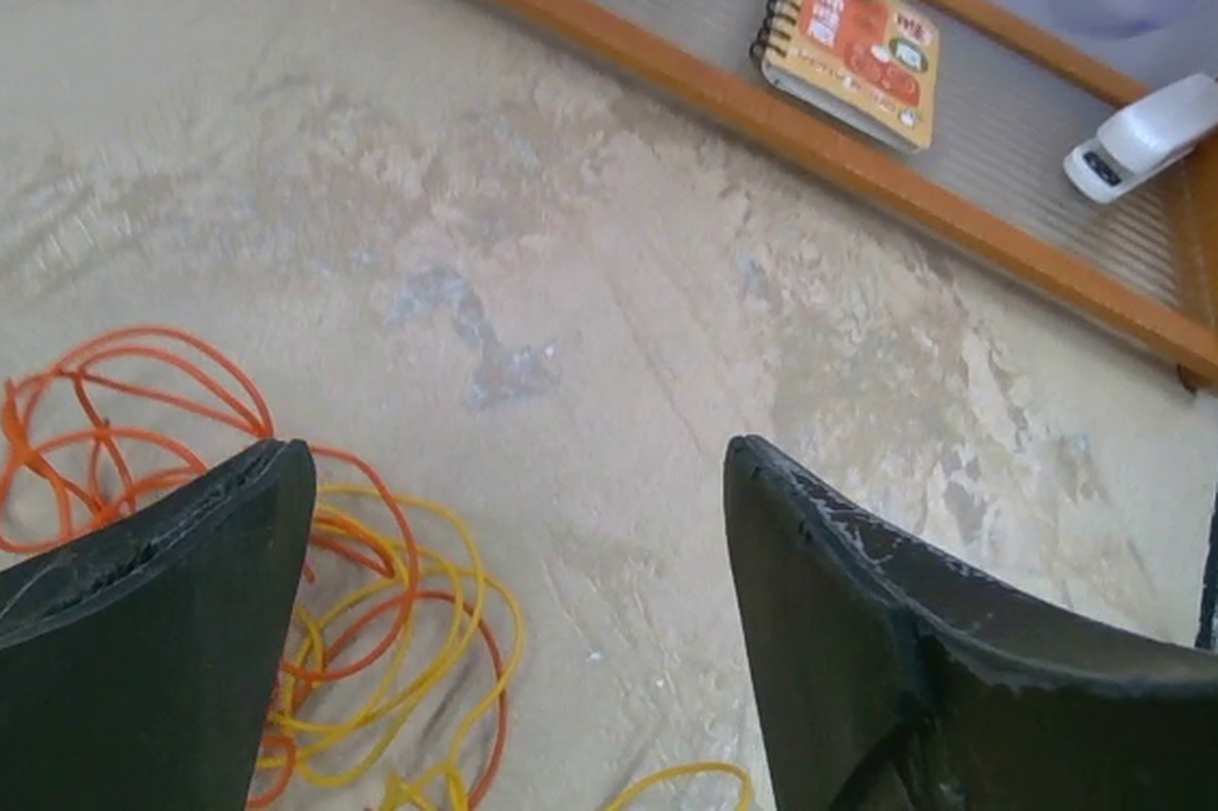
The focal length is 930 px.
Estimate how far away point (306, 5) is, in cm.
34.9
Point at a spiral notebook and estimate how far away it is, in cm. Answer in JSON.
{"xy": [848, 46], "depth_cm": 40.7}
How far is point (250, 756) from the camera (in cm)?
11.9
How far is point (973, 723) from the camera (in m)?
0.062
